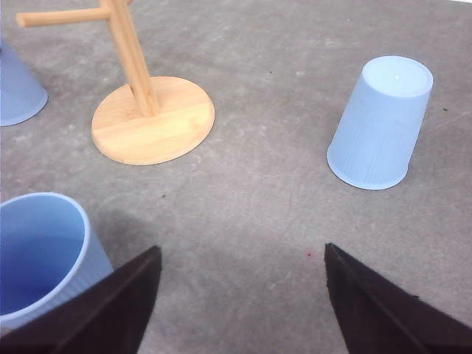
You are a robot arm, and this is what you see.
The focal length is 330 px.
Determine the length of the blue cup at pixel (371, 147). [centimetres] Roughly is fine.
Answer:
~13 cm
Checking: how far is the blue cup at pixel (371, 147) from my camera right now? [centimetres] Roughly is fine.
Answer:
~31 cm
